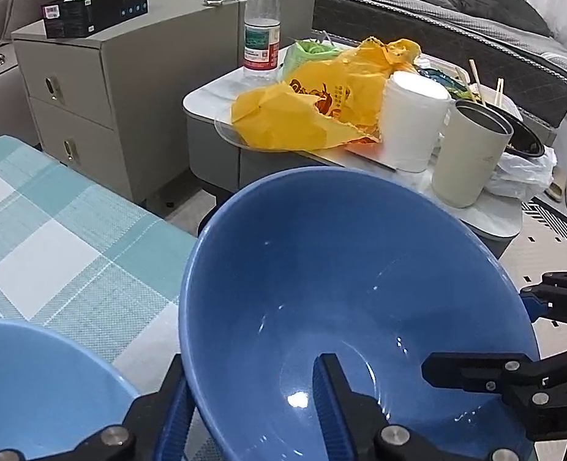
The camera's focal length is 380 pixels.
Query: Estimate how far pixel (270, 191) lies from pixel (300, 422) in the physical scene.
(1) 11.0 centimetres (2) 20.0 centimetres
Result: (1)
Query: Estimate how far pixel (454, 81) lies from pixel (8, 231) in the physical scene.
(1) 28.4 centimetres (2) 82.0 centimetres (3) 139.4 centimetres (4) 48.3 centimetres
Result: (2)
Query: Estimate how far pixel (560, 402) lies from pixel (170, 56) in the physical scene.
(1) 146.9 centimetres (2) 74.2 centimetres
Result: (2)
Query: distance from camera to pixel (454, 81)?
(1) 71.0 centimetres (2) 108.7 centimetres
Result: (1)
